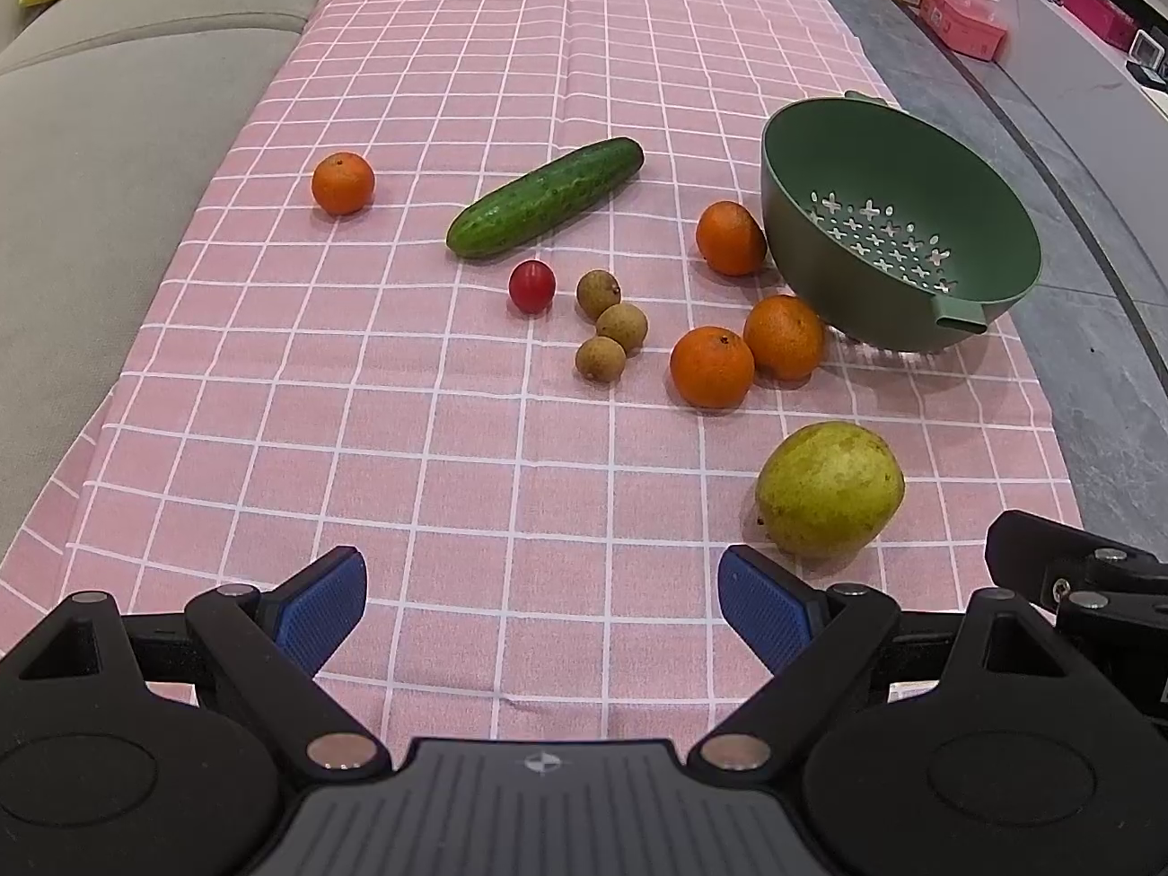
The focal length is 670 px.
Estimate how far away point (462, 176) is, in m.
0.474
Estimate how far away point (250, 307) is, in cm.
40.2
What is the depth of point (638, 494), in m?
0.333
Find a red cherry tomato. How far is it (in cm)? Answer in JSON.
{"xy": [530, 285], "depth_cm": 38.2}
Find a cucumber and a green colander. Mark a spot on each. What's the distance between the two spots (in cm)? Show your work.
Cucumber: at (530, 205), depth ≈ 41.0 cm
Green colander: at (908, 245), depth ≈ 44.7 cm
Difference across the image ≈ 28.7 cm
Depth difference = 44.7 - 41.0 = 3.7 cm
Distance = √(difference across the image² + depth difference²) = √(28.7² + 3.7²) = 28.9 cm
